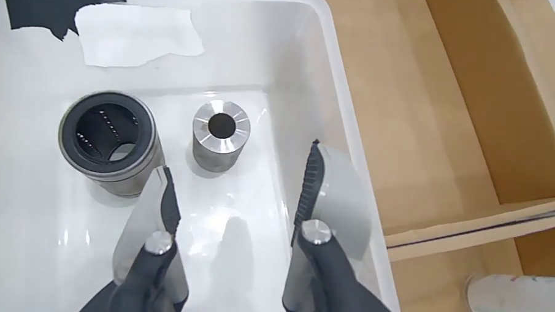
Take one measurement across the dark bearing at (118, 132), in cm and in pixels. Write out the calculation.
True span: about 5.0 cm
Endpoints: (83, 174), (143, 104)
Span in pixels = sqrt((143 - 83)^2 + (174 - 104)^2) = 92 px
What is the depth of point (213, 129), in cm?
19.6
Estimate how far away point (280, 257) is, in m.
0.230
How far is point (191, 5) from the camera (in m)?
0.167
